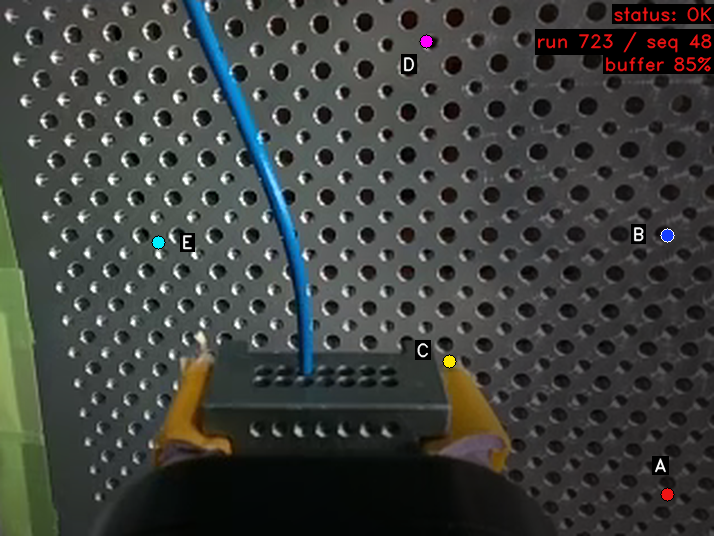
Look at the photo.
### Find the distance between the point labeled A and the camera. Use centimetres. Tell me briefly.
Looks like 38 centimetres.

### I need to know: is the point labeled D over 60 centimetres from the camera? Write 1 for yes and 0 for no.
0

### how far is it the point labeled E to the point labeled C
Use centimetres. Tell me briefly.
Looks like 17 centimetres.

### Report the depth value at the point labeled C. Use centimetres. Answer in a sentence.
The camera is 37 centimetres from the point labeled C.

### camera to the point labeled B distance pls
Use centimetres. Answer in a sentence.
That's 34 centimetres.

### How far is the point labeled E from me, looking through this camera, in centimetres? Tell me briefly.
Roughly 36 centimetres.

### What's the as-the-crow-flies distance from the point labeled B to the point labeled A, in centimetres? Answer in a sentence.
It comes to 15 centimetres.

